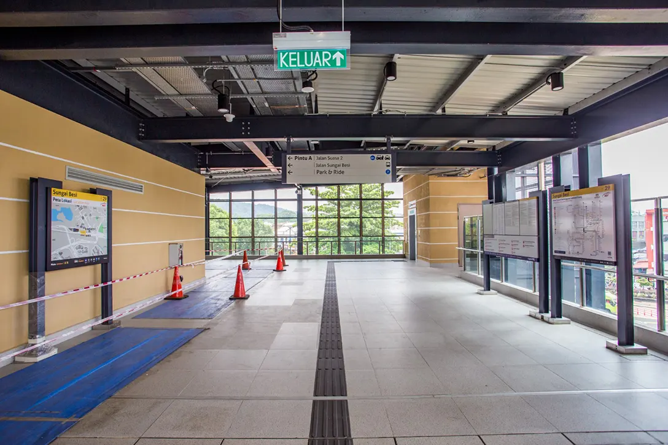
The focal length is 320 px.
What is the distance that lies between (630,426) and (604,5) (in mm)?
3198

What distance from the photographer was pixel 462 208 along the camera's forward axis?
40.3 feet

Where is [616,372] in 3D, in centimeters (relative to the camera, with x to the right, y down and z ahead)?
(282, 151, 325)

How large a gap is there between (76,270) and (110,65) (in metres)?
2.78

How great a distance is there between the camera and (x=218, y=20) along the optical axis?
2.73 meters

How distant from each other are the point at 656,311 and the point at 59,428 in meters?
6.13

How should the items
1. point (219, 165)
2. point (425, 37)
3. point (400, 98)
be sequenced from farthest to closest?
1. point (219, 165)
2. point (400, 98)
3. point (425, 37)

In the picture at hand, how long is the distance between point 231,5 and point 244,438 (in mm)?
3277

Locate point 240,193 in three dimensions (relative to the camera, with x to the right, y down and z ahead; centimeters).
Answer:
(-494, -156, 1712)

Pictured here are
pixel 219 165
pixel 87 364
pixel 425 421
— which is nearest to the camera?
pixel 425 421

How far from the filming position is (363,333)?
4.57 metres

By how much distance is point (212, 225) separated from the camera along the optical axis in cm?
1703

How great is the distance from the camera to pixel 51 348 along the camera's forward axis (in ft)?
12.6

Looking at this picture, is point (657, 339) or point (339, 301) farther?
point (339, 301)

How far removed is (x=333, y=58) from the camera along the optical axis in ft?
8.53

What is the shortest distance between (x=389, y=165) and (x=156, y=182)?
463 cm

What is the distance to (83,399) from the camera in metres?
2.79

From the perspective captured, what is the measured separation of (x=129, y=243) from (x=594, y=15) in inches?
265

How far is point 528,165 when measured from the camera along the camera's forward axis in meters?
6.62

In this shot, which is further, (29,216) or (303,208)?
(303,208)

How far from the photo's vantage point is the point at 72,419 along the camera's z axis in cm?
251

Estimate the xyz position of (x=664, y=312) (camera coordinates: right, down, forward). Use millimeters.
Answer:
(3895, 1056, 3820)
